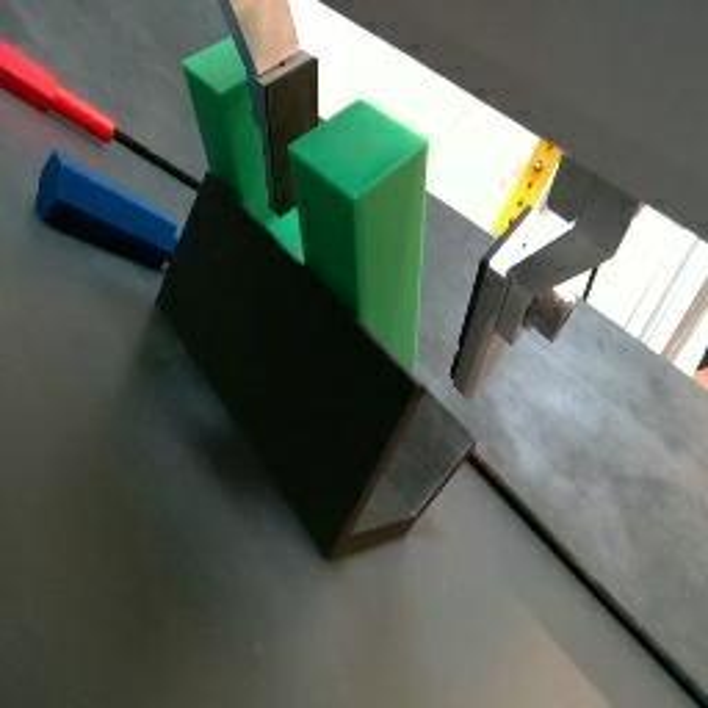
- Depth of the spot at pixel (239, 640) from the viewer?
- 8.9 cm
- Tell me the distance from the viewpoint to the spot at pixel (438, 322).
- 41.6 cm
- What distance is there between the spot at pixel (275, 253) and the spot at pixel (584, 247)?
- 10.1 cm
- Camera-to-spot at pixel (275, 253) range?
- 15.5 cm
- For this image, determine the depth of the spot at pixel (56, 73).
- 35.9 cm
